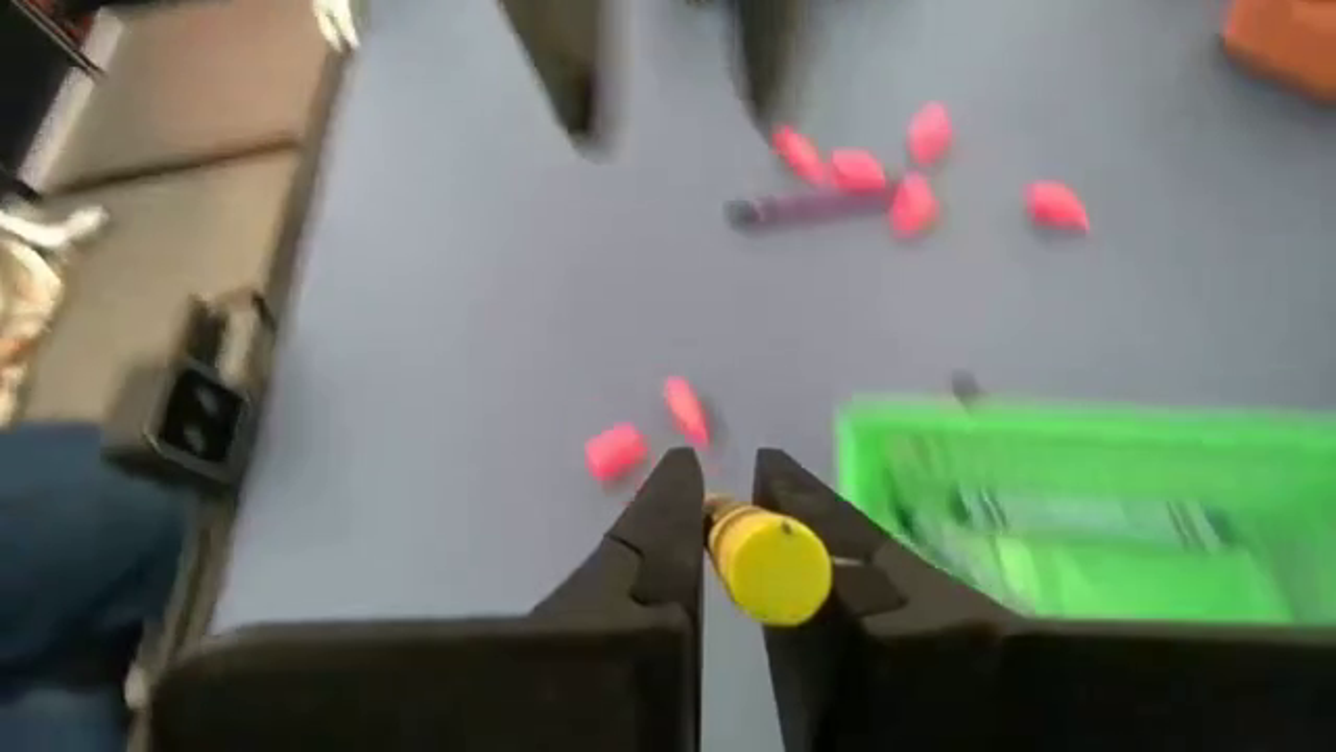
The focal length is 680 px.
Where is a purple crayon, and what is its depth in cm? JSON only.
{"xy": [815, 207], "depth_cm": 33.1}
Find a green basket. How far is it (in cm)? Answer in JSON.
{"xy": [1107, 512], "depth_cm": 23.4}
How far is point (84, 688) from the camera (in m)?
0.493
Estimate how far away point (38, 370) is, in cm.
154.3
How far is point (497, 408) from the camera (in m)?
0.310
